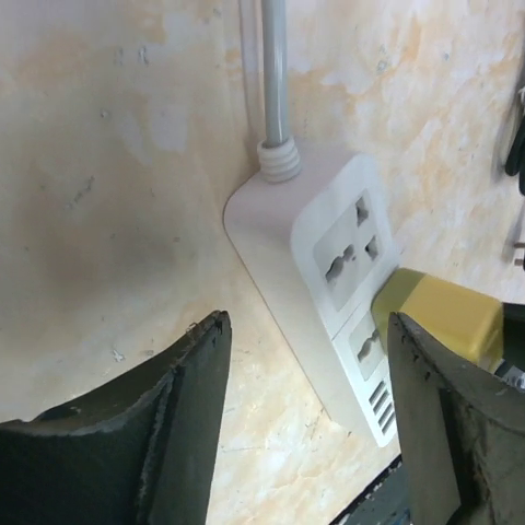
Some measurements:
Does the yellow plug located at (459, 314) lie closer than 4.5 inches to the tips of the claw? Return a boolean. true
